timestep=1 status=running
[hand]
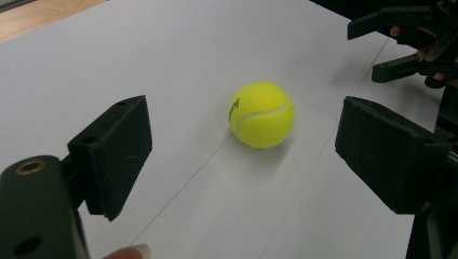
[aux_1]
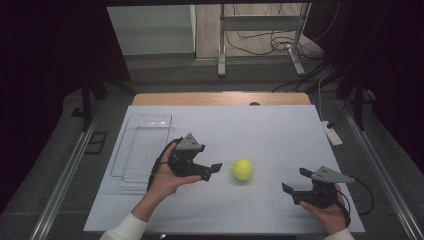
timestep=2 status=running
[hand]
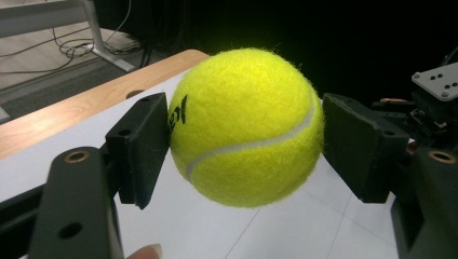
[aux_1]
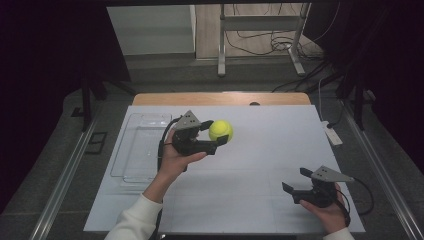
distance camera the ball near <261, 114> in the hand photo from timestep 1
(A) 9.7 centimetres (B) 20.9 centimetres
(B) 20.9 centimetres
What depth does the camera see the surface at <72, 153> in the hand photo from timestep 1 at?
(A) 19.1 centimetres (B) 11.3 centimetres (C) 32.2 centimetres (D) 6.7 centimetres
(D) 6.7 centimetres
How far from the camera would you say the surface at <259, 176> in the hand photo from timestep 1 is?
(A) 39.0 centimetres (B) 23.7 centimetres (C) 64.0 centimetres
(B) 23.7 centimetres
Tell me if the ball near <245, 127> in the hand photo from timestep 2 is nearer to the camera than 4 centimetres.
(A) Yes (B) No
(B) No
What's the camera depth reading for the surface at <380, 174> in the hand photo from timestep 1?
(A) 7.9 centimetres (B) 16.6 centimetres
(A) 7.9 centimetres
